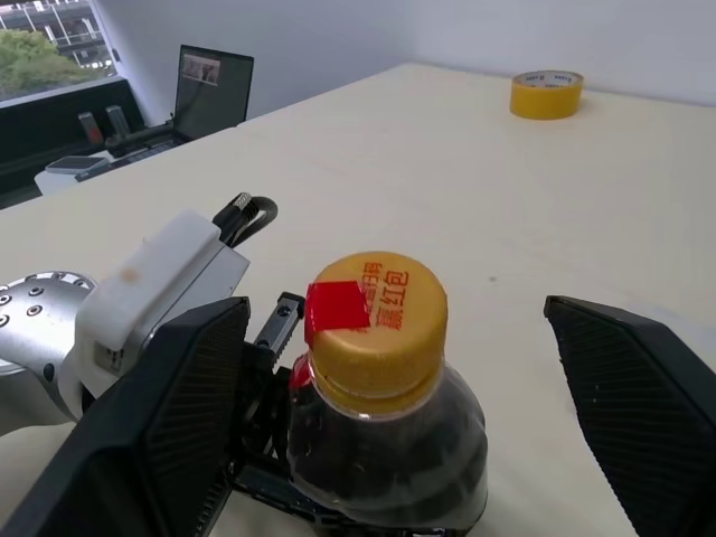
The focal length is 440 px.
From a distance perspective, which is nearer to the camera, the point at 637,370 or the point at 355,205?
the point at 637,370

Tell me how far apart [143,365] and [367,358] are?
3.8 cm

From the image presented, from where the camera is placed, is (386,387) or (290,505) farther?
(290,505)

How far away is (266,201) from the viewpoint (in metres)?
0.171

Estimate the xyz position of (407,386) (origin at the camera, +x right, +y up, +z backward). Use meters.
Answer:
(0.011, -0.024, -0.087)

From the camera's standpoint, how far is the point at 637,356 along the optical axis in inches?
2.82

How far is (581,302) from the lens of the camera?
93 millimetres

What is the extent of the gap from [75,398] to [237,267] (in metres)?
0.089

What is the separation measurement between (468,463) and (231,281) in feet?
0.278

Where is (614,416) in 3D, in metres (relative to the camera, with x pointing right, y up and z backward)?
(0.046, -0.026, -0.077)

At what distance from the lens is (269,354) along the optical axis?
0.158 m

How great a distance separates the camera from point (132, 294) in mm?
118

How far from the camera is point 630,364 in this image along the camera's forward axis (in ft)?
0.241

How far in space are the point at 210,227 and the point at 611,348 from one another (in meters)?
0.111

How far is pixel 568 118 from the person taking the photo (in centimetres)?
55.6

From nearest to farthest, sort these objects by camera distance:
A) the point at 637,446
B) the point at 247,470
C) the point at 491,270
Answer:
the point at 637,446
the point at 247,470
the point at 491,270

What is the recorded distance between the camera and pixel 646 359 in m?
0.070

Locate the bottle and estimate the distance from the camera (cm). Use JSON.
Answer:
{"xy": [386, 430], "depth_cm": 9.6}
